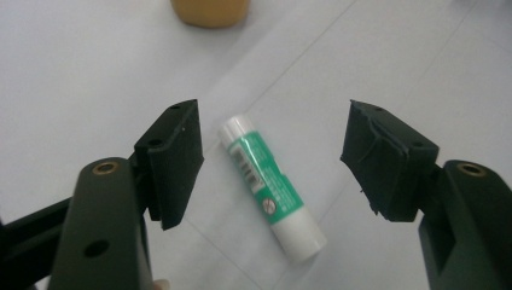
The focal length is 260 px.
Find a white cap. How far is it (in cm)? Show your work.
Position in the image: (239, 126)
Opposite edges: (221, 137), (249, 120)
Size in the image = √((249 − 221)² + (137 − 120)²) = 33 px
Physical size ≈ 2.1 cm
Distance = focal length × physical size ÷ size in the image = 260 × 2.1 ÷ 33 = 16.5 cm
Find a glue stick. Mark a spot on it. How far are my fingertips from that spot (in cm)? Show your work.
Where the fingertips would meet: at (267, 133), depth ≈ 10.8 cm
Glue stick: at (303, 241), depth ≈ 15.0 cm
Forward = object depth − fingertip depth = 15.0 − 10.8 = 4.2 cm
Right of the fingertips ≈ 2.3 cm
Down from the fingertips ≈ 6.0 cm
Straight-line distance = √(forward² + right² + down²) = √(4.2² + 2.3² + 6.0²) = 7.7 cm
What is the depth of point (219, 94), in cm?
20.4
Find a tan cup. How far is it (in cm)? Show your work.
Position in the image: (203, 13)
Opposite edges: (176, 13), (245, 13)
Size in the image = 245 − 176 = 69 px
Physical size ≈ 5.6 cm
Distance = focal length × physical size ÷ size in the image = 260 × 5.6 ÷ 69 = 21.1 cm
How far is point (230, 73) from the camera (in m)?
0.211
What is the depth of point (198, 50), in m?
0.216
